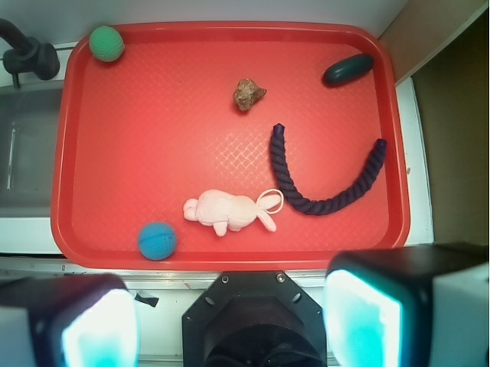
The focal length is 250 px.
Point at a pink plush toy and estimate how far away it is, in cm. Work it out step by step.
Pixel: (227, 212)
Opposite edges: (184, 213), (276, 212)
Apparent size = √((276 − 184)² + (213 − 212)²) = 92 px
Real size ≈ 10.2 cm
Distance from the camera = focal length × real size ÷ apparent size = 250 × 10.2 ÷ 92 = 27.7 cm
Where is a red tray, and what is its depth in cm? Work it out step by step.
Pixel: (154, 138)
Opposite edges: (57, 146), (402, 146)
Apparent size = 402 − 57 = 345 px
Real size ≈ 40.7 cm
Distance from the camera = focal length × real size ÷ apparent size = 250 × 40.7 ÷ 345 = 29.5 cm
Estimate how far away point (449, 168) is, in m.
0.276
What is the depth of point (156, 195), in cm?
29.1
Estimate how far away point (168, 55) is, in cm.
31.0
